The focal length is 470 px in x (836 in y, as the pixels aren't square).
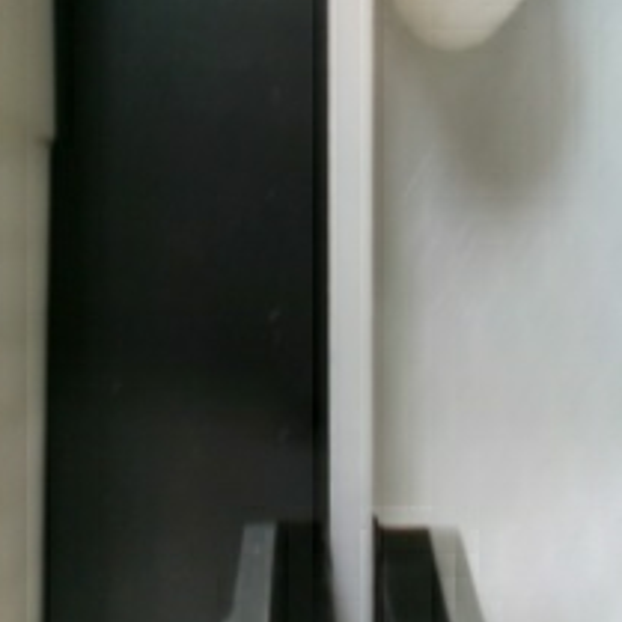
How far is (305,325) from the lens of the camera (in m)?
0.10

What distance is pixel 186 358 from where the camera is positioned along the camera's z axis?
10.7 cm

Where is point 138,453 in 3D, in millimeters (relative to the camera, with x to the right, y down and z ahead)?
(-39, 18, 108)

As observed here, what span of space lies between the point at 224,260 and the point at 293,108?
0.96 inches

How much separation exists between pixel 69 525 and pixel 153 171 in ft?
0.16

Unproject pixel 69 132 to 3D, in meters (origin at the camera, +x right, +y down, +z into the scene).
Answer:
(-0.054, -0.023, 0.106)

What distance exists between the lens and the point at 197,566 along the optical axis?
0.11 metres

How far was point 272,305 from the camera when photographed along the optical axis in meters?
0.11

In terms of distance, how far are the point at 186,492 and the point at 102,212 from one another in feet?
0.13

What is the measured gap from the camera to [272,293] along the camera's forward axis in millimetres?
105

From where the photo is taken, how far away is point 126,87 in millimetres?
106

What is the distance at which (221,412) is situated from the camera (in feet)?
0.35

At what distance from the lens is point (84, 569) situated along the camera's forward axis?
0.359 feet

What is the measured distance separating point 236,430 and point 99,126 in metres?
0.05

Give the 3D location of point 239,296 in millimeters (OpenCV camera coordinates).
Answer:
(-16, -2, 106)

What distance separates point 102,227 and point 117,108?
0.050 ft

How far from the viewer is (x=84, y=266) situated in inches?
4.23
